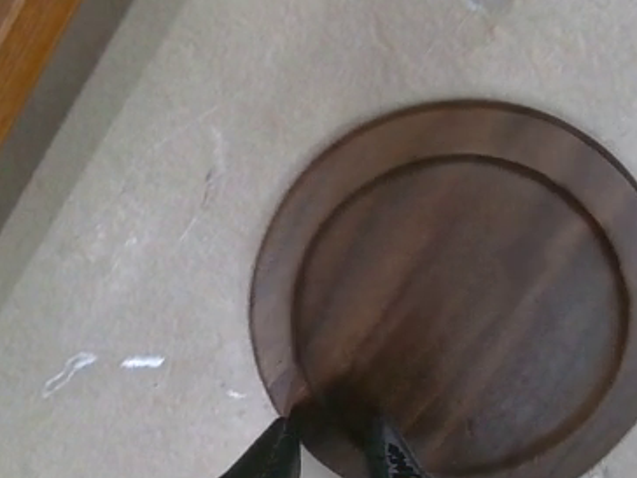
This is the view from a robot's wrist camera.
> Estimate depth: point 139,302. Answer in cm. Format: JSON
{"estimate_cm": 16}
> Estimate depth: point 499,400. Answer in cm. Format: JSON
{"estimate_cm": 14}
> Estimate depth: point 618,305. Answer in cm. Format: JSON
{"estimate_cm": 13}
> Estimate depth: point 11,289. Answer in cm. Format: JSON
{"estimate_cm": 16}
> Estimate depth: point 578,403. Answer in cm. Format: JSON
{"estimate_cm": 14}
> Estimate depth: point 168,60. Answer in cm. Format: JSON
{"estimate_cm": 15}
